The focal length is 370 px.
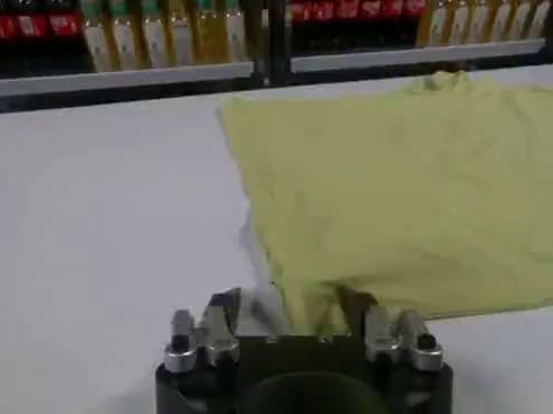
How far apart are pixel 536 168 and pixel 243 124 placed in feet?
1.06

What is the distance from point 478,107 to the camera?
0.51 metres

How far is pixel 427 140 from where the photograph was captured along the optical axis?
432mm

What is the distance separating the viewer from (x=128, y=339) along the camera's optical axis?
0.690ft

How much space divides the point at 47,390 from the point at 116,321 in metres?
0.05

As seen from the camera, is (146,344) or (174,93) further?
(174,93)

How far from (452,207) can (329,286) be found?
0.15 metres

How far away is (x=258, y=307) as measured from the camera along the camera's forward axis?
230 millimetres

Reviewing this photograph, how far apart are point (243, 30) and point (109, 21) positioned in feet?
1.14

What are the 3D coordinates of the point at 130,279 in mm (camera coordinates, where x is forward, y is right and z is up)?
(250, -100, -49)

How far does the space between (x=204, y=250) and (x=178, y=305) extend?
0.06m

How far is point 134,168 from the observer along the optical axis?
15.19 inches

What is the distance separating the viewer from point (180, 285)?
24.6 cm

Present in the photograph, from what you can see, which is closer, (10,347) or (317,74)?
(10,347)

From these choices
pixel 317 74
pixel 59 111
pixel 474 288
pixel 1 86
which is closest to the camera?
pixel 474 288

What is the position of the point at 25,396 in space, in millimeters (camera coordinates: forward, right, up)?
(181, -126, -95)

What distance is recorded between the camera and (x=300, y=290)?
235mm

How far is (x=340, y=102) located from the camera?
52.6cm

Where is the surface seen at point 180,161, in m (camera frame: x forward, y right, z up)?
(0.398, -0.103, 0.049)

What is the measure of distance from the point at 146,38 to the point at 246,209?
852 mm

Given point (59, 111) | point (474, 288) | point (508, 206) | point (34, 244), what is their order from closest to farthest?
point (474, 288) → point (34, 244) → point (508, 206) → point (59, 111)

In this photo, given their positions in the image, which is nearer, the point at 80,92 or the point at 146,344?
the point at 146,344

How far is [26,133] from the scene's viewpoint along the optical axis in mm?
468
